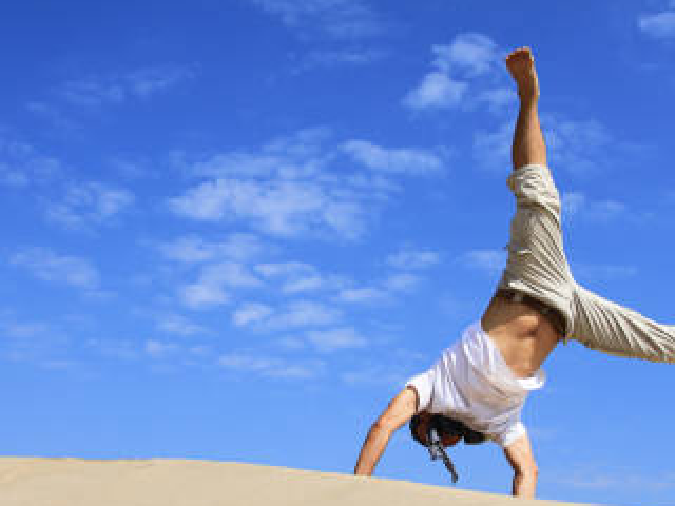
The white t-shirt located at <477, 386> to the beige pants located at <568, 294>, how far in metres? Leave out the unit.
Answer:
0.46
